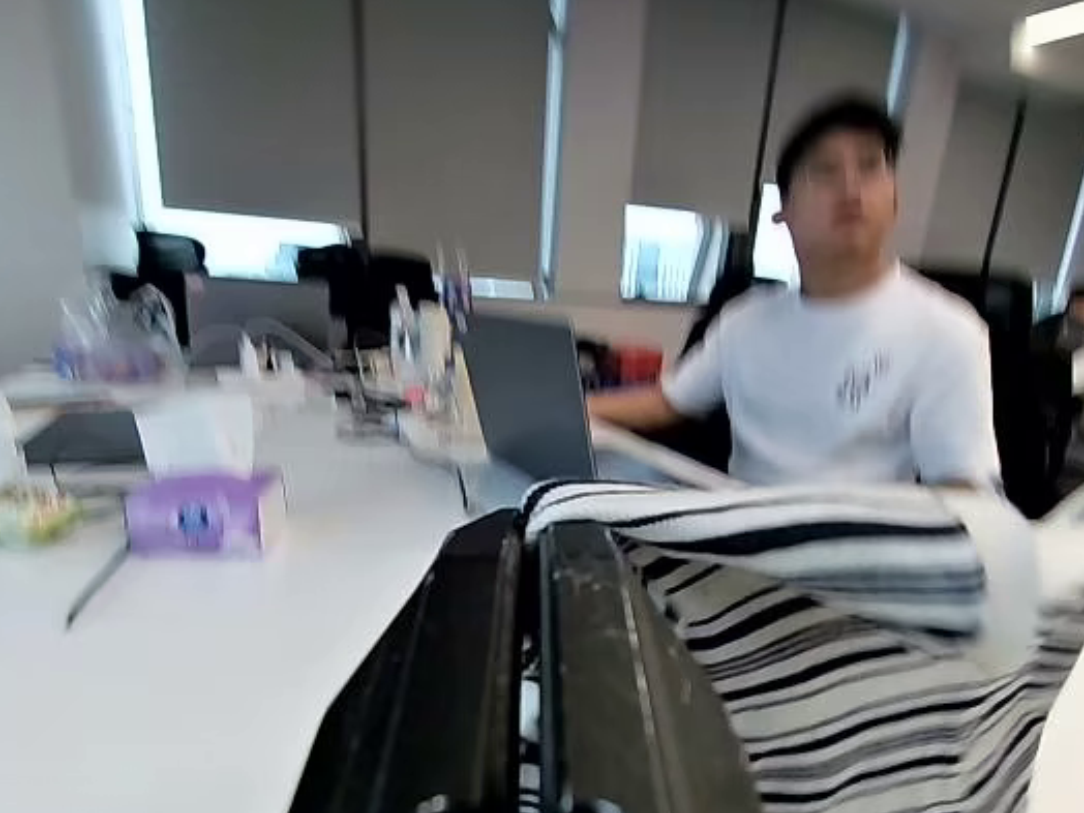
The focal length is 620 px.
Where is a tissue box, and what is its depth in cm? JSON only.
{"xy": [195, 514], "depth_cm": 61.4}
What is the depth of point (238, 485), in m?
0.636
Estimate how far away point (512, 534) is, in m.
0.085
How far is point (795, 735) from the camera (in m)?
0.127
